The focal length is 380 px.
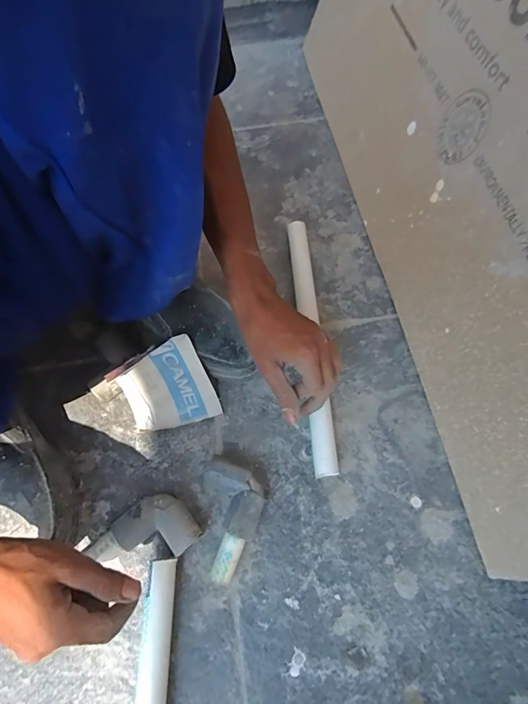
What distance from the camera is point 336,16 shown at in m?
0.594

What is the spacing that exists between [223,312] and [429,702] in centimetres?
42.0

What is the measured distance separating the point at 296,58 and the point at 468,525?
32.01 inches

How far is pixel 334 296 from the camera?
0.509m

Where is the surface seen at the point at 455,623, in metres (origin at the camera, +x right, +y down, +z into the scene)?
(0.179, 0.255, 0.355)

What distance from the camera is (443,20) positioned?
1.356 feet

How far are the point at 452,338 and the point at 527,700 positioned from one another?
0.329 meters

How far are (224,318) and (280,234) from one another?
0.599ft

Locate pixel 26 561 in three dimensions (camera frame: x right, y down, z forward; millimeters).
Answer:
(-164, 145, 262)

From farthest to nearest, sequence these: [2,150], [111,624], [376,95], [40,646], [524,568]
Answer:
[376,95] > [524,568] > [111,624] > [40,646] > [2,150]

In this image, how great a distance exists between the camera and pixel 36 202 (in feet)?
0.803

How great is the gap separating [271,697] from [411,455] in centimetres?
26.3

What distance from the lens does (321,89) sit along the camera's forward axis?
0.635 meters

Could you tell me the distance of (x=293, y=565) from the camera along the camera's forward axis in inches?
14.96

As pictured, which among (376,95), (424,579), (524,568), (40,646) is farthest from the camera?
(376,95)

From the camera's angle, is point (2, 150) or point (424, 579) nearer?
point (2, 150)

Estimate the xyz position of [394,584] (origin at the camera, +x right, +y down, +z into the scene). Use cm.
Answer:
(12.8, 22.7, 37.0)

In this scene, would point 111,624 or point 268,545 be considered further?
point 268,545

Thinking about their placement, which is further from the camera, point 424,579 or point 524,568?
point 424,579

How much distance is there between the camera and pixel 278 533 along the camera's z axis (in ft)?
1.289

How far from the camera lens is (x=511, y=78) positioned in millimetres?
340

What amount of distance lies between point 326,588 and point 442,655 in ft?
0.376

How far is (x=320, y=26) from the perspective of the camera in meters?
0.639
